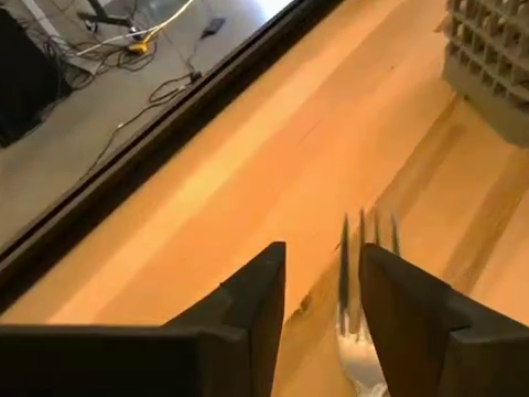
1. Please find the distance between the fork and the gripper's fingertips. (in millimetres) A rough figure will do.
64 millimetres
